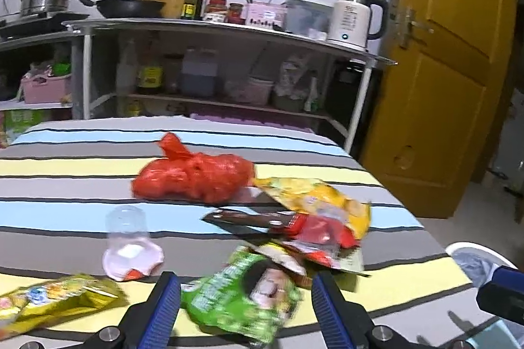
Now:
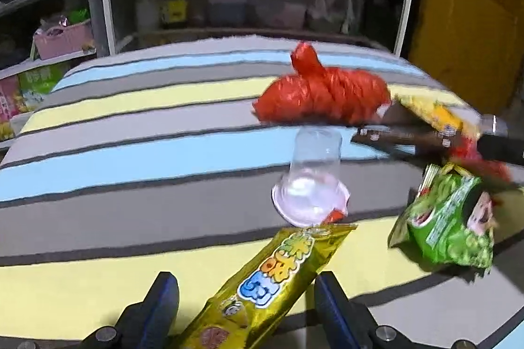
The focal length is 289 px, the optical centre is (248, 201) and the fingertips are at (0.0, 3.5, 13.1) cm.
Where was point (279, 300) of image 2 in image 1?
[45, 308]
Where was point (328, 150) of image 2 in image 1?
[128, 224]
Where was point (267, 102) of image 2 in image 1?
[139, 181]
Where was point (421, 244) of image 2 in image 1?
[189, 306]
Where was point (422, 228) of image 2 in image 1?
[189, 292]
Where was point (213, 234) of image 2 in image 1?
[54, 272]
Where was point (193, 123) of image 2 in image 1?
[87, 192]
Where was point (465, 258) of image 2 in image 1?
[234, 325]
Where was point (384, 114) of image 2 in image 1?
[258, 194]
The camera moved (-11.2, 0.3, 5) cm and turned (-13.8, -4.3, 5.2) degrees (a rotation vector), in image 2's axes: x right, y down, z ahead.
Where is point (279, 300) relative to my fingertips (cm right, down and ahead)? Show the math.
In image 1: (45, 308)
Lens distortion: too large to triangulate
Depth ≈ 10.6 cm
Right of the camera ≈ 1.2 cm
Down from the camera ≈ 3.8 cm
From the fingertips = (right, down, depth) − fingertips = (1.2, 3.8, 10.6) − (0.0, 3.5, 13.1) = (1.2, 0.3, -2.5) cm
Between the fingers? yes
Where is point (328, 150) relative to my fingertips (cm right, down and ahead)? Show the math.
In image 1: (128, 224)
Lens distortion: small
Without the rotation = (128, 224) rotated by (13.8, 4.3, -5.2) degrees = (152, 164)
Disparity in x = 152 − 328 = -176 px
Pixels from centre = 152 − 248 = -96 px
Depth = (focal length × move right − pixels from centre × move ahead) / disparity = (289 × (-11.2) − (-96) × 5) / (-176) = (-3236.8 − (-480)) / (-176) = -2756.8 / (-176) = 15.7 cm
Right of the camera ≈ 4.5 cm
Down from the camera ≈ -2.9 cm
From the fingertips = (right, down, depth) − fingertips = (4.5, -2.9, 15.7) − (0.0, 3.5, 13.1) = (4.5, -6.4, 2.6) cm
Between the fingers? no
